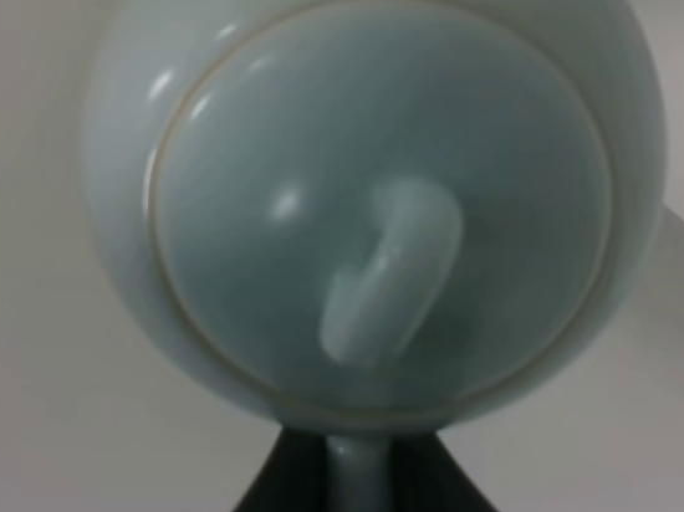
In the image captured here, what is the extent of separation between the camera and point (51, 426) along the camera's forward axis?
0.902ft

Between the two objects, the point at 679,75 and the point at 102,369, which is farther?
the point at 102,369

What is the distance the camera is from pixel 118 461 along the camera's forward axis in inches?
10.98

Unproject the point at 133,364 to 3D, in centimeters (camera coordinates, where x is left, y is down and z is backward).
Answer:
(7.4, 3.9, -27.2)

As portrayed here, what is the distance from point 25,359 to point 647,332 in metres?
0.224

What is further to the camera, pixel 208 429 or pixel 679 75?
pixel 208 429

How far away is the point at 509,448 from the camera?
28.1cm

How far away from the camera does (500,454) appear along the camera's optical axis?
0.920 ft

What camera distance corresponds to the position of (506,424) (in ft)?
0.915

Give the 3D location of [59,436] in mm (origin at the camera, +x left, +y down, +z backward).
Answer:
(102, 65, -276)

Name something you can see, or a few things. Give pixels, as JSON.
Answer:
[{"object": "teapot", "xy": [377, 188]}]

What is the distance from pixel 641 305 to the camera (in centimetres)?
27.9

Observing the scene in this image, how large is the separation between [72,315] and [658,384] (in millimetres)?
213

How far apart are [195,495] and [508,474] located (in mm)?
115

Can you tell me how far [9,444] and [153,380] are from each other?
2.22 inches

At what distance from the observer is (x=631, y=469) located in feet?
0.939

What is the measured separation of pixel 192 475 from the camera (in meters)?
0.279
